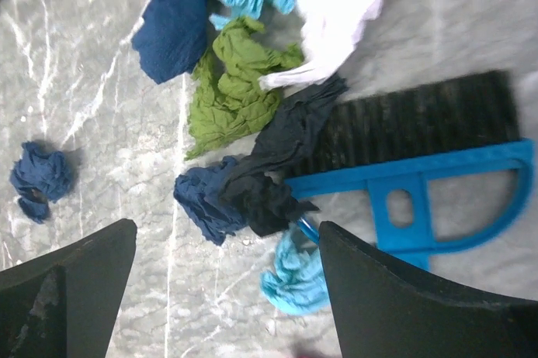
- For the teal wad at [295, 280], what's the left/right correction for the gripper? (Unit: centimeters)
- I need to move sideways to line up with the teal wad at [295, 280], and the move is 4 cm to the right.
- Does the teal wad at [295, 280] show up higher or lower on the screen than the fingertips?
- In the 2D image, the teal wad at [295, 280] appears lower than the fingertips.
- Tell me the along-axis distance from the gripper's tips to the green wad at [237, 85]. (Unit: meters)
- The forward offset of the green wad at [237, 85] from the gripper's fingertips along the gripper's pointing direction is 0.06 m.
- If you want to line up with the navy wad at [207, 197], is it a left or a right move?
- The lateral correction needed for the navy wad at [207, 197] is to the left.
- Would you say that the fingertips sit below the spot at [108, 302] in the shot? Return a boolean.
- False.
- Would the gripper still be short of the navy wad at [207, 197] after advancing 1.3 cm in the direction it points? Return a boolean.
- true
